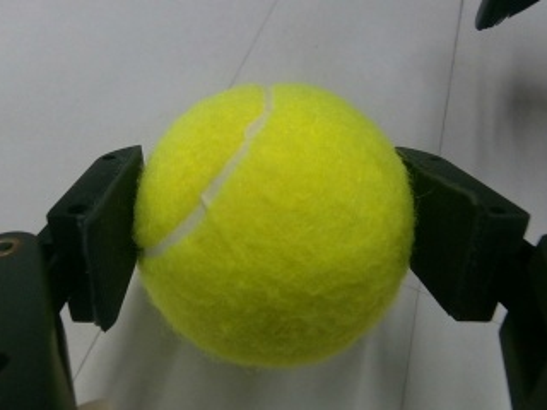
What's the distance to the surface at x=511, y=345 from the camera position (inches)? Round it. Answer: 3
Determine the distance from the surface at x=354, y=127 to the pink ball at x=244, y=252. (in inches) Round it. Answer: Not found
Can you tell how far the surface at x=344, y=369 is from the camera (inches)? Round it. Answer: 5
